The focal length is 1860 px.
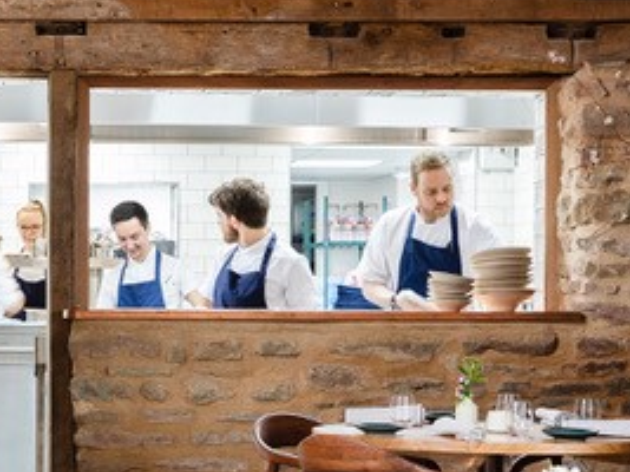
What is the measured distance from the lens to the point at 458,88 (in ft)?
25.2

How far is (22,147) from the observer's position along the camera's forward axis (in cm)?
1156

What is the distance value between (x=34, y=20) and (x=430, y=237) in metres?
2.08

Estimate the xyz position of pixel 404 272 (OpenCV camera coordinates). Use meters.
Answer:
(0.40, 0.16, 8.26)

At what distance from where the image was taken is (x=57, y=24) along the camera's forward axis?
291 inches

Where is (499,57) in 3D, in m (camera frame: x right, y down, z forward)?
(0.74, -0.72, 7.60)

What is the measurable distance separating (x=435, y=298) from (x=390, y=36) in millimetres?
1096

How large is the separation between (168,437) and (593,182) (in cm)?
200

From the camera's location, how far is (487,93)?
25.8ft

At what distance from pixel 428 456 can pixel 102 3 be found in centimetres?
221

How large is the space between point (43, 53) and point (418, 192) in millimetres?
1888

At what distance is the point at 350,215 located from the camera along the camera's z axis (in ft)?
36.8

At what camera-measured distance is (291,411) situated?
24.6 ft

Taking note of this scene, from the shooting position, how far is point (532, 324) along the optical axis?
758 cm

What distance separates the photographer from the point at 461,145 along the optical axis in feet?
31.2

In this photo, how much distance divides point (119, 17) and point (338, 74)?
3.01ft

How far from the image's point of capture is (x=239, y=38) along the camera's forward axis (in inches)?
294

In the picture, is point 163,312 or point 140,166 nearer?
point 163,312

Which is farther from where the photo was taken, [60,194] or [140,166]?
[140,166]

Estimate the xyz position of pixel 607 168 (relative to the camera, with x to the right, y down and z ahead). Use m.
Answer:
(1.18, -0.27, 7.63)
